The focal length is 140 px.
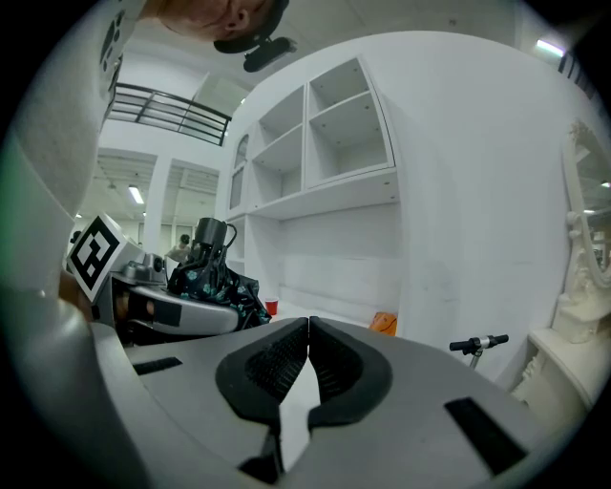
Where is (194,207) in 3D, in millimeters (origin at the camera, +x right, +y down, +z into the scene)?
(-2747, -896, 2858)

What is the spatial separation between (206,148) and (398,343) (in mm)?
3440

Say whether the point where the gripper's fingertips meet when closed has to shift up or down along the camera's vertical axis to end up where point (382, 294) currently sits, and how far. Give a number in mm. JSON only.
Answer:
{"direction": "down", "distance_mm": 166}

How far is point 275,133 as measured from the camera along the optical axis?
3.091 feet

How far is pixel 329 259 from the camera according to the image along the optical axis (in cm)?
75.5

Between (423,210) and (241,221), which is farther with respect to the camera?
(241,221)

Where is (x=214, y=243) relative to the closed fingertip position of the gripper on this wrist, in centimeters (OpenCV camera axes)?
(-12.2, -5.6, 6.9)

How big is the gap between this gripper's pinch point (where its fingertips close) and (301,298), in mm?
798

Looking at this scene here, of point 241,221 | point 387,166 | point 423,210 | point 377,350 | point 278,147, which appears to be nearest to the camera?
point 377,350

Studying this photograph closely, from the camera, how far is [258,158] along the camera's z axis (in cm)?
79.8

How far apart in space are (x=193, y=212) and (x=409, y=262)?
13.109 feet

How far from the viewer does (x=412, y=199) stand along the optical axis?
515 millimetres

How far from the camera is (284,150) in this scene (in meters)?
0.739

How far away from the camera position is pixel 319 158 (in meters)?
0.583

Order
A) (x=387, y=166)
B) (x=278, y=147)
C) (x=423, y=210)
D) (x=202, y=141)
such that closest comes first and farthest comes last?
(x=387, y=166), (x=423, y=210), (x=278, y=147), (x=202, y=141)

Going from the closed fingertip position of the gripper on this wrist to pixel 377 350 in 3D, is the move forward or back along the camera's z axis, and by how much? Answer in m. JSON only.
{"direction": "back", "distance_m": 0.046}

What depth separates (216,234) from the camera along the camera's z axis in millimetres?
179

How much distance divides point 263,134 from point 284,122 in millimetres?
175

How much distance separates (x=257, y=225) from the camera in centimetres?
86.1

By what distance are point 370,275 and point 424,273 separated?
22.8 cm

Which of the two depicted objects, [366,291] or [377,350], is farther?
[366,291]

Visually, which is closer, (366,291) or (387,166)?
(387,166)

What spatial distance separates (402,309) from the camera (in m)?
0.337

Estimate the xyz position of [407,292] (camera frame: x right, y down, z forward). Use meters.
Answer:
(0.268, 0.130, 0.335)

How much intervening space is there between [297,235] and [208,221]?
2.404 feet

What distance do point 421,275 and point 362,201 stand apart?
0.394 m

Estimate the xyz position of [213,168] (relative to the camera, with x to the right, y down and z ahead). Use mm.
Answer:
(-1797, -1444, 2229)
